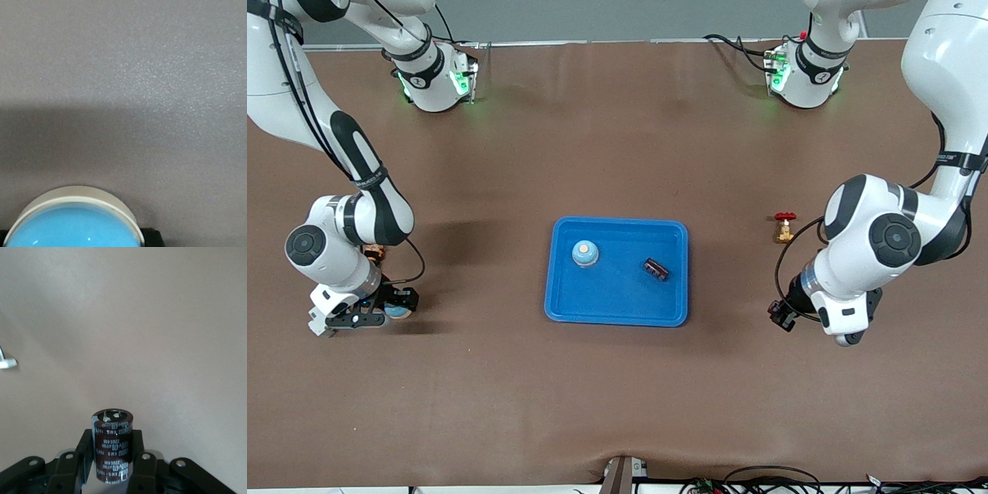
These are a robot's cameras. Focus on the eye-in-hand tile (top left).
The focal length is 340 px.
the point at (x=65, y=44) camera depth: 147 millimetres.
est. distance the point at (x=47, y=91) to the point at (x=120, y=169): 47 millimetres.
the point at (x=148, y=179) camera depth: 152 millimetres.
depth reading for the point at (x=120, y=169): 151 millimetres.
